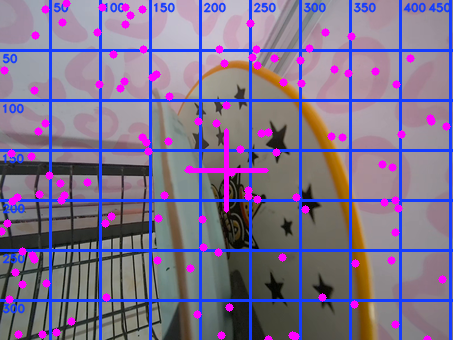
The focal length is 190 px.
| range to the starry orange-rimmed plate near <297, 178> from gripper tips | 6 cm |
